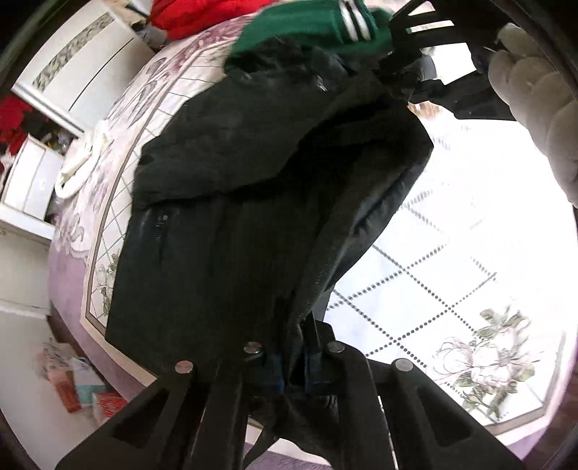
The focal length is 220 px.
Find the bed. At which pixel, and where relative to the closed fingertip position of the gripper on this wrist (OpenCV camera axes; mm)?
[451, 224], offset (175, -55, 72)

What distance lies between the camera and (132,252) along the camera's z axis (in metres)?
0.279

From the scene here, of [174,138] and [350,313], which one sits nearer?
[350,313]

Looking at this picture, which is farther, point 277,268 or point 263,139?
point 263,139

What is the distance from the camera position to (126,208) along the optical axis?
0.323 m

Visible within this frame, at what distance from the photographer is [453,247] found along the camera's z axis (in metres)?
0.197

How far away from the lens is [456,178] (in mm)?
210

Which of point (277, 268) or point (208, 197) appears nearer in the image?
point (277, 268)

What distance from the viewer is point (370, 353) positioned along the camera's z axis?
194mm

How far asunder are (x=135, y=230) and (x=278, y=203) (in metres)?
0.243

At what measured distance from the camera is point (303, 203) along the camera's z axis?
0.705ft

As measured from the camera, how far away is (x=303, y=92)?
0.263 meters

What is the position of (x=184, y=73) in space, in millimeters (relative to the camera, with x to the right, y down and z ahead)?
(-310, -482, 442)

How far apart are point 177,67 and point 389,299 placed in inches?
33.81

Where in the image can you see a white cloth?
(83, 162)

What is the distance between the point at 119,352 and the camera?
9.97 inches

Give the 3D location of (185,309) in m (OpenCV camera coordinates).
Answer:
(-0.130, 0.080, 0.238)

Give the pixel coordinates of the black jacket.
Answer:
[231, 224]

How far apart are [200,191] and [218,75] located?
0.326 metres

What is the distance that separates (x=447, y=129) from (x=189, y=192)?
370 millimetres
